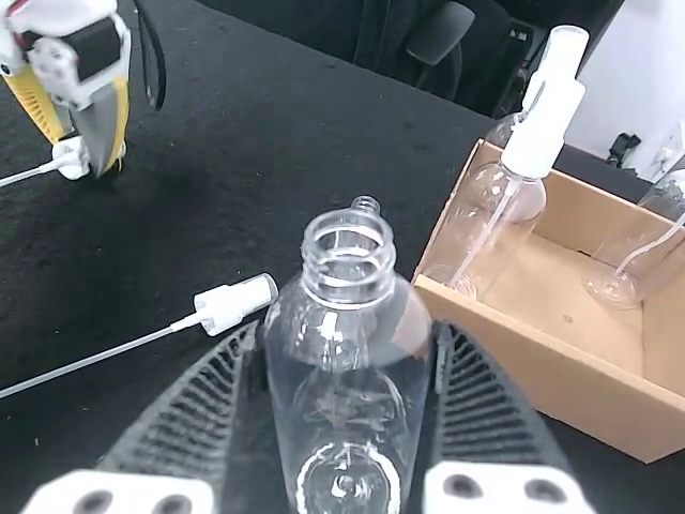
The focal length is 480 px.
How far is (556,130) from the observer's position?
8.68 inches

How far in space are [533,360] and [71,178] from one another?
300mm

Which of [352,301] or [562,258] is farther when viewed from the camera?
[562,258]

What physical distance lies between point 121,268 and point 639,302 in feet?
1.136

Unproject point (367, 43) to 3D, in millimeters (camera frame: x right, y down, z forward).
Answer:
(53, -362, 843)

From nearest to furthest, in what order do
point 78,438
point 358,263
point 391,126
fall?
1. point 358,263
2. point 78,438
3. point 391,126

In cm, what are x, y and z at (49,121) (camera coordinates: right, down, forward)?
(-16.6, -7.5, 28.1)

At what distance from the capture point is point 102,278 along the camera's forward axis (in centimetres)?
28.5

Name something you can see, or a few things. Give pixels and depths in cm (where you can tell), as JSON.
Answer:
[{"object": "box", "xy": [534, 347], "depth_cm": 24.0}, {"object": "clear topless bottle", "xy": [349, 354]}]

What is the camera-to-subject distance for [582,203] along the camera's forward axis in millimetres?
344

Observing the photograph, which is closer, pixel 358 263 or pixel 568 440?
pixel 358 263

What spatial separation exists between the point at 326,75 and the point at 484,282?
0.884 ft

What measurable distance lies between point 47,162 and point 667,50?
171.2cm

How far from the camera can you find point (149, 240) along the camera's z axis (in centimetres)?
30.7

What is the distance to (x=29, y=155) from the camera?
1.106ft

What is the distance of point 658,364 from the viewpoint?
295mm

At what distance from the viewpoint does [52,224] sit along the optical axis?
11.94 inches

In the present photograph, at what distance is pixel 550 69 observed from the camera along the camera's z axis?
0.796 feet
